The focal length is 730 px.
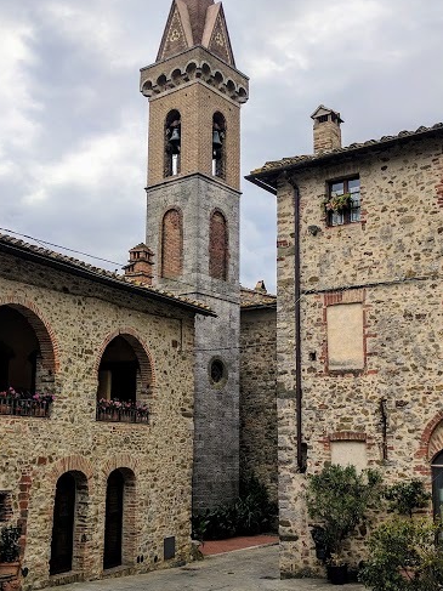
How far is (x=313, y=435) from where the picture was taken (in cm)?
1412

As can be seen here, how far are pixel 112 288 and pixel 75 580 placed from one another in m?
5.77

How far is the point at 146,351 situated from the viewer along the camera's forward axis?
15968 millimetres

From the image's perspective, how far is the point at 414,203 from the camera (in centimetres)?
1381

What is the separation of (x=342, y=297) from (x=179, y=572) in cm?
688

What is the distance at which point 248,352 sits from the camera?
24.9 m

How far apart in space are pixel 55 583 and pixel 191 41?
20.1m

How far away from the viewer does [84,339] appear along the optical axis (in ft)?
47.3

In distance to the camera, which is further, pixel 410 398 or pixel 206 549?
pixel 206 549

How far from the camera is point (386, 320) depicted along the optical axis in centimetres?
1375

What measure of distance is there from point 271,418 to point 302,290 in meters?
10.1

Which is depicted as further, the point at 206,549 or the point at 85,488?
the point at 206,549

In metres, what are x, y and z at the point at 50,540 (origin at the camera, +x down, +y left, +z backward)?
(4.46, 3.12, -13.15)

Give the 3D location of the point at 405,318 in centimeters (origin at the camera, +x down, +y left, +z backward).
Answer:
(43, -342, -1354)

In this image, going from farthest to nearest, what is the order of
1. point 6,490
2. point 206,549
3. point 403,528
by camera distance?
point 206,549 > point 6,490 > point 403,528

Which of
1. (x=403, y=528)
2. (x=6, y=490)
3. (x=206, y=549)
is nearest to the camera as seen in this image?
(x=403, y=528)

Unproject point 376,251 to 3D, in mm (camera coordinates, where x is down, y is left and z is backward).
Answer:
(-839, -2996, -14115)

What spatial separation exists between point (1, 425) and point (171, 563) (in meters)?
6.05

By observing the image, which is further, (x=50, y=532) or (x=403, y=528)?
(x=50, y=532)

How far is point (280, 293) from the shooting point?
49.7 feet

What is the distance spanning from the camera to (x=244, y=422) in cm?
2464

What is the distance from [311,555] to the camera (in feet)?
45.5

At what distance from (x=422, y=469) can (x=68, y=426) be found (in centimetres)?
658
